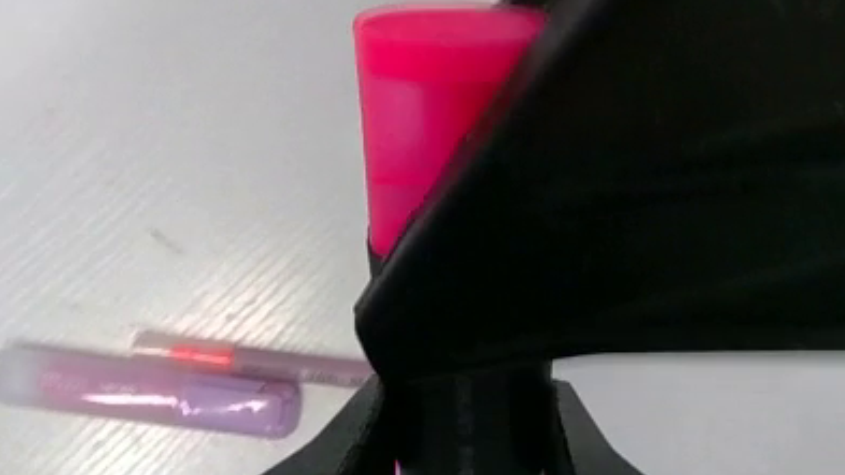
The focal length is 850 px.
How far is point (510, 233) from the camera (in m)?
0.098
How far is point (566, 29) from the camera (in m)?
0.085
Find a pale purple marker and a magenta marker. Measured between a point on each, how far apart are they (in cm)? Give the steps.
Pale purple marker: pixel (145, 390), depth: about 33.8 cm
Magenta marker: pixel (474, 433), depth: about 13.1 cm
Gap across the image: about 14.2 cm
Depth gap = 33.8 - 13.1 = 20.7 cm
Total distance = sqrt(gap across the image^2 + depth gap^2) = sqrt(14.2^2 + 20.7^2) = 25.1 cm
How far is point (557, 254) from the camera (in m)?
0.100
